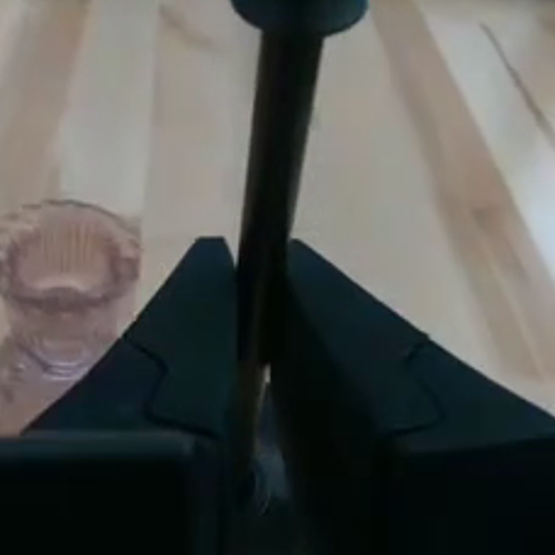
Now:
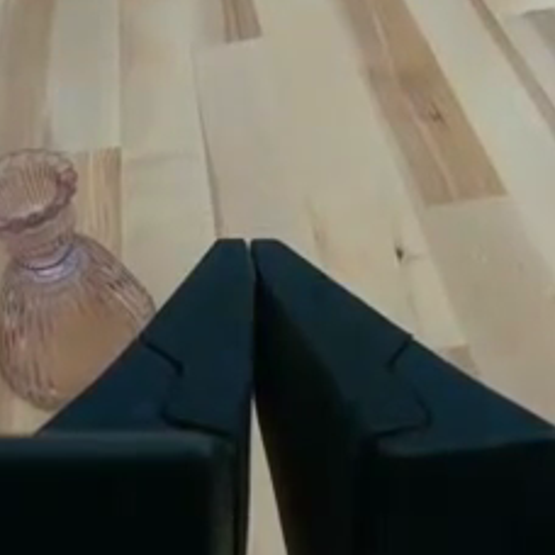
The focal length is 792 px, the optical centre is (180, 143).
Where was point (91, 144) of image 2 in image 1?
[107, 204]
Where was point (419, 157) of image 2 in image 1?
[499, 313]
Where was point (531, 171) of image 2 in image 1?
out of view
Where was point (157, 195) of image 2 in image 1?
hidden
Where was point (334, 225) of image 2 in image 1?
hidden
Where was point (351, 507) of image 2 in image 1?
on the gripper
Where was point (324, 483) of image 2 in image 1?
on the gripper
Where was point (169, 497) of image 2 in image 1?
on the gripper
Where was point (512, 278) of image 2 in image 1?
out of view
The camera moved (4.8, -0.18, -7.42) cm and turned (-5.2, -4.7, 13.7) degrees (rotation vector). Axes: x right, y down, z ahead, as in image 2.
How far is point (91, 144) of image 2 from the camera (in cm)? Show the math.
Same point in image 1: (107, 204)
Lens distortion: small
Corrected for the turn = (107, 204) rotated by (5.2, 4.7, -13.7) degrees = (180, 140)
Shift in x = 180 - 91 = 89 px
Pixels from centre = 180 - 180 = 0 px
Depth = (focal length * move right - pixels from centre * move ahead) / shift = (792 * 4.8 - 0 * (-7.42)) / 89 = (3801.6 - 0) / 89 = 3801.6 / 89 = 42.7 cm
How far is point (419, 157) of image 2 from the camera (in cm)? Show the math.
Same point in image 1: (499, 313)
Lens distortion: small
Corrected for the turn = (499, 313) rotated by (5.2, 4.7, -13.7) degrees = (597, 155)
Shift in x = 597 - 419 = 178 px
Pixels from centre = 597 - 180 = 417 px
Depth = (focal length * move right - pixels from centre * move ahead) / shift = (792 * 4.8 - 417 * (-7.42)) / 178 = (3801.6 - (-3094.14)) / 178 = 6895.74 / 178 = 38.7 cm
